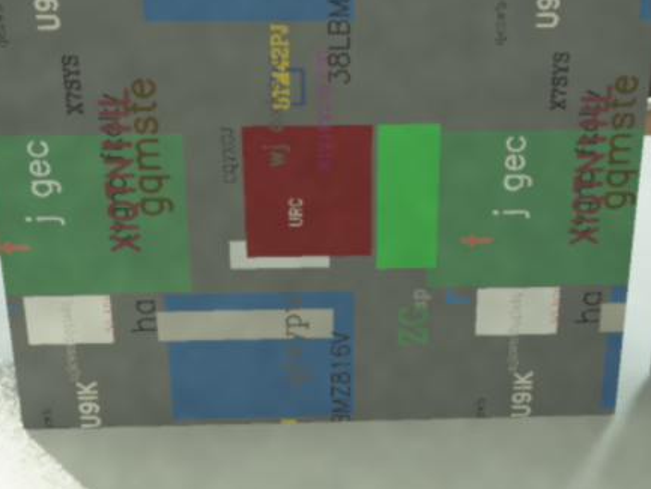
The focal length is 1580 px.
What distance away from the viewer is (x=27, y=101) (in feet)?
1.77

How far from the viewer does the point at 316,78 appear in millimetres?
536

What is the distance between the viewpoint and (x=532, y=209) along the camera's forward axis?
1.853 ft

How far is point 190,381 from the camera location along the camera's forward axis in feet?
1.98

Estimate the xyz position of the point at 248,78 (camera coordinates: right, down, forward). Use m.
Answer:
(-0.026, -0.056, 0.536)

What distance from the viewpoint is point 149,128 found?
0.55 metres

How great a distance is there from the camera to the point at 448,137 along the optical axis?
1.801ft

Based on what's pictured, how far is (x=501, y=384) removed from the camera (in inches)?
23.86

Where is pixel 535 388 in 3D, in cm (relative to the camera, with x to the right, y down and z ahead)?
(8.1, 5.6, 60.7)

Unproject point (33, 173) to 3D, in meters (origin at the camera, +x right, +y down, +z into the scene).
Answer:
(-0.101, -0.025, 0.555)

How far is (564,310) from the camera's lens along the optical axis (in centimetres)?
58.8

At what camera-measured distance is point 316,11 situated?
0.52 m
